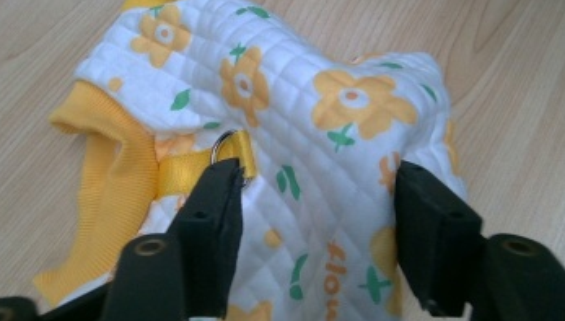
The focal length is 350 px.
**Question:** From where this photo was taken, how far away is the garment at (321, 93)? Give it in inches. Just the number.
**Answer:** 3.8

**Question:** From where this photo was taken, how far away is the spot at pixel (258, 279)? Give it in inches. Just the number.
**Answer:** 4.7

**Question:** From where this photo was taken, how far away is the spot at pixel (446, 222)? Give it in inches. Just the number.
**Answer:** 2.8

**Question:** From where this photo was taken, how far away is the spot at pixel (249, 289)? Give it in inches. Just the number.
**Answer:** 4.7

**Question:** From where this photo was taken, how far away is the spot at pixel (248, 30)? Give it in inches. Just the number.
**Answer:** 5.1

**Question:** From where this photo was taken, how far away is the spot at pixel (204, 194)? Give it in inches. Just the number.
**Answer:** 3.2

